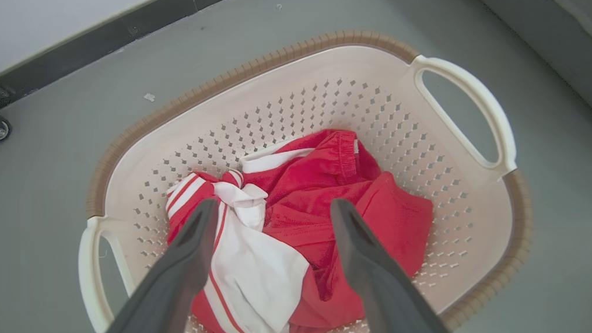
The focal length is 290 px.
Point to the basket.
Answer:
(456, 85)

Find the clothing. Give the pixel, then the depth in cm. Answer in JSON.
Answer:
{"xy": [311, 223], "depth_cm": 28.0}

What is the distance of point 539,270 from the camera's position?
1.102 ft

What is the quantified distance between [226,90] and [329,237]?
0.159m

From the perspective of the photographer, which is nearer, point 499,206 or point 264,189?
point 499,206

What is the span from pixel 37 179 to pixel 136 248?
0.262 meters

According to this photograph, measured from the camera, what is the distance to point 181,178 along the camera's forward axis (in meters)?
0.280

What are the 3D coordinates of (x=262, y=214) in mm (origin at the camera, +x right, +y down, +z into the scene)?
(-34, 49, 287)

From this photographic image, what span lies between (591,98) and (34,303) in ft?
2.361

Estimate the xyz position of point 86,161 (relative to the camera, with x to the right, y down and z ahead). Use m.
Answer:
(-0.281, -0.007, 0.363)

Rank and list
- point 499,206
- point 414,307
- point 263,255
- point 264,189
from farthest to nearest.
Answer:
point 264,189 → point 263,255 → point 499,206 → point 414,307

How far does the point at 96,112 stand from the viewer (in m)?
0.388

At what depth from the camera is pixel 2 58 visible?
33.8cm

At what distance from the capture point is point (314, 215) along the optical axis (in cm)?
28.6

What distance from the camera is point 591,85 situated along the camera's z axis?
13.51 inches

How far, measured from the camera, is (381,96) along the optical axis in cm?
28.2

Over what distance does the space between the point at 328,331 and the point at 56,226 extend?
1.135 feet

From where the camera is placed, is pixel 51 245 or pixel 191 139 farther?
pixel 51 245

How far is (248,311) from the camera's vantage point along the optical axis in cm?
24.5
